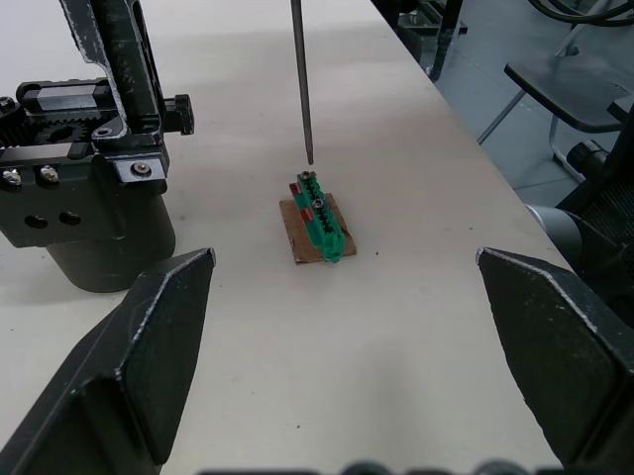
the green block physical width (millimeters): 13
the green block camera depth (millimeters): 163
